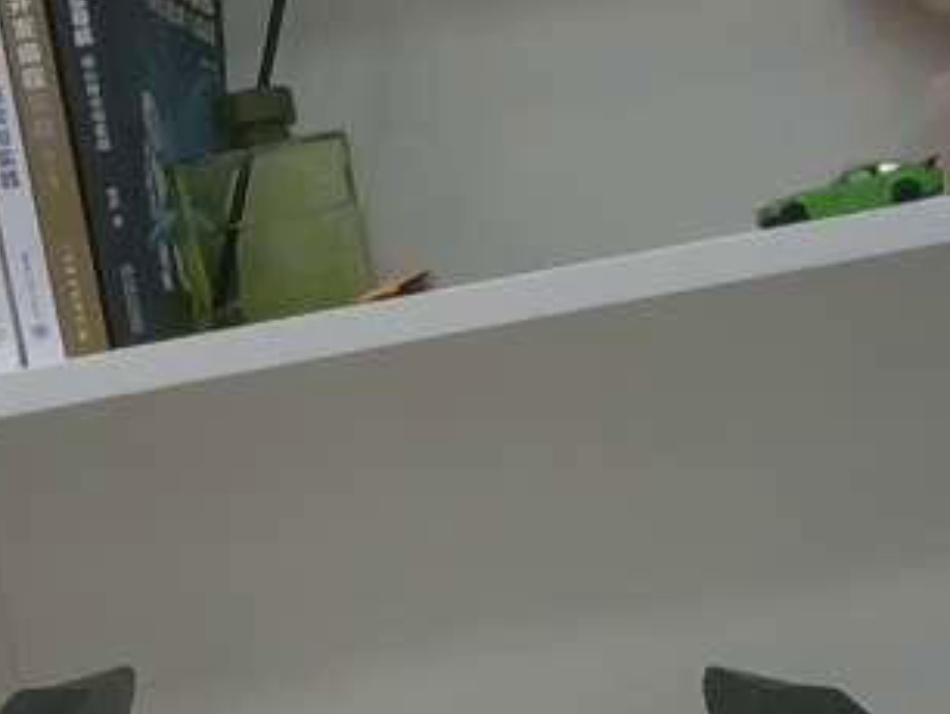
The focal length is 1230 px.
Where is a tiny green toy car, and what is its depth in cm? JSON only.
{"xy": [873, 184], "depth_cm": 55.3}
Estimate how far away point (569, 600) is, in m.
0.731
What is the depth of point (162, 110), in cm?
60.3
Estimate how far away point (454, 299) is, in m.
0.485
